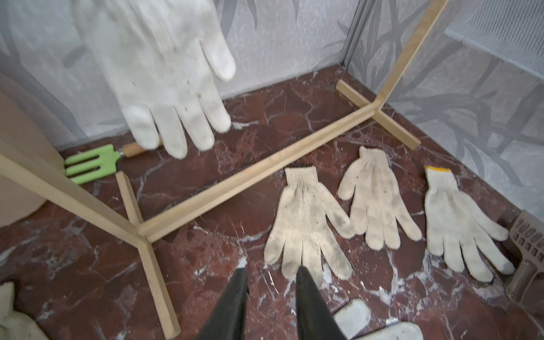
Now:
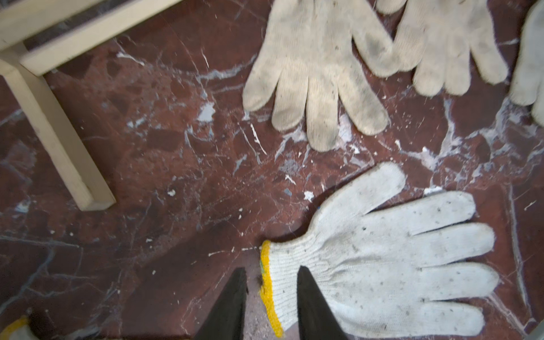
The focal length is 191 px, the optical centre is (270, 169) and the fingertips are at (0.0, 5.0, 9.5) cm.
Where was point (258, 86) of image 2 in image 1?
[273, 247]
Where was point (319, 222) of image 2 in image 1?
out of view
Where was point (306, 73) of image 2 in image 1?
[300, 237]
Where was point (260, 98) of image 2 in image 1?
[275, 256]
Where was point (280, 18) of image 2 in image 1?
[285, 205]
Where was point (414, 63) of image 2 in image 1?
[363, 231]
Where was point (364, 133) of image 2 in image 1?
[339, 278]
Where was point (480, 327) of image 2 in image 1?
out of view
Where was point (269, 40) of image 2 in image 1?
[278, 218]
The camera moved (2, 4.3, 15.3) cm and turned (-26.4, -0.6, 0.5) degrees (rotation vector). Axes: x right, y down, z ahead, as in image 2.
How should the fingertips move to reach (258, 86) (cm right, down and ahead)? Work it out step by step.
Same point in image 1: (273, 247)
Lens distortion: small, but non-square pixels can throw off triangulation
Depth by eye ≈ 18.5 cm
Right of the camera ≈ -1.2 cm
Down from the camera ≈ -7.5 cm
From the fingertips = (right, down, depth) - fingertips = (-1.2, -7.5, 18.5) - (0.0, 5.0, 9.5) = (-1.2, -12.5, 9.0) cm
Would closing now pinch that exact spot? no
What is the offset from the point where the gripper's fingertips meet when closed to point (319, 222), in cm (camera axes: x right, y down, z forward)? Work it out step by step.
Same point in image 1: out of view, so can't triangulate
Depth by eye ≈ 17.1 cm
Right of the camera ≈ 4.3 cm
Down from the camera ≈ 4.5 cm
From the fingertips = (right, down, depth) - fingertips = (4.3, 4.5, 17.1) - (0.0, 5.0, 9.5) = (4.3, -0.5, 7.6) cm
Would closing now pinch that exact spot? no
